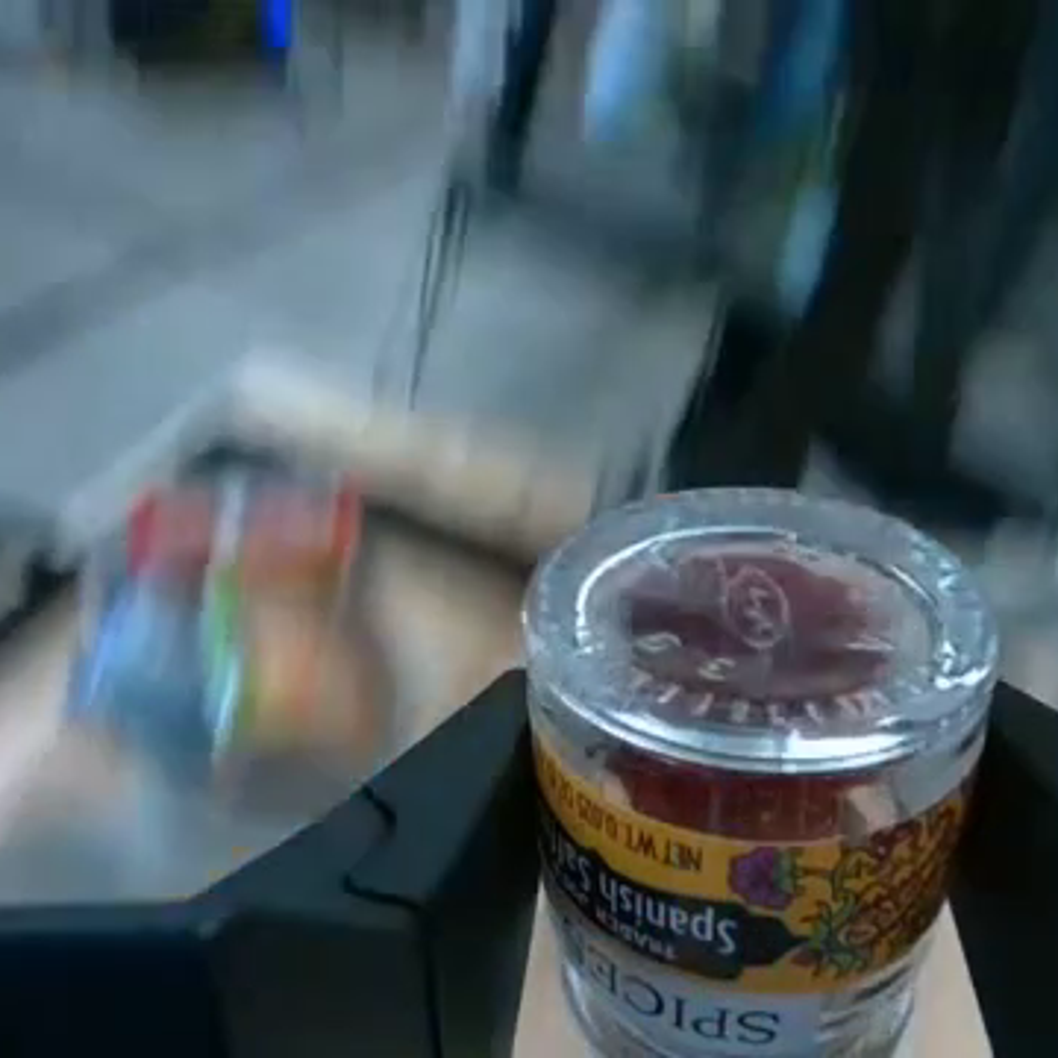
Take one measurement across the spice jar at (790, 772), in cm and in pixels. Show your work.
Physical span ≈ 3.6 cm
Edge pixels: (539, 772), (974, 772)
Span in the image = 974 - 539 = 435 px
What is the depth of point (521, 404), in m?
2.405
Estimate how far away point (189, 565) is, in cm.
45.7
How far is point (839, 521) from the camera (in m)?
0.100
